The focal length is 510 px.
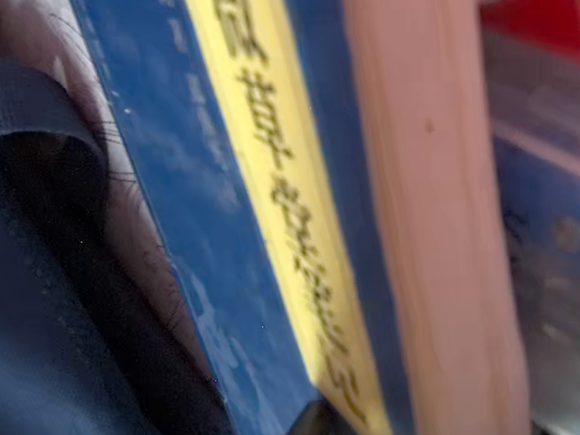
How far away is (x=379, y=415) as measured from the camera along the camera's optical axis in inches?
2.94

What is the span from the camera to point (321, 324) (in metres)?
0.08

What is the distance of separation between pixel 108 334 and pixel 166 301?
23 mm

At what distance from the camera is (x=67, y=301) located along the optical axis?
7.60 inches

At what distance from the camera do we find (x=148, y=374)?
0.694 ft

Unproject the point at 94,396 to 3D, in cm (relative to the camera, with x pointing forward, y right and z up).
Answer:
(18.7, -5.4, -4.8)

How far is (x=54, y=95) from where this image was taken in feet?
0.61

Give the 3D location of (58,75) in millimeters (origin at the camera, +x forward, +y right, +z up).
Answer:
(190, -71, 45)

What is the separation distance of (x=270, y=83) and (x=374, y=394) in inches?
1.62

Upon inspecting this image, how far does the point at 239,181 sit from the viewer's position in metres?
0.08

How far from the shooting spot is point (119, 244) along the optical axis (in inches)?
8.49

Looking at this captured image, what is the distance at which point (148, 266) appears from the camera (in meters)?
0.20

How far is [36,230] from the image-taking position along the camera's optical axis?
7.88 inches

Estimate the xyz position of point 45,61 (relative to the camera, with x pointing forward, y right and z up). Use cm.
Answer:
(19.3, -7.6, 5.0)
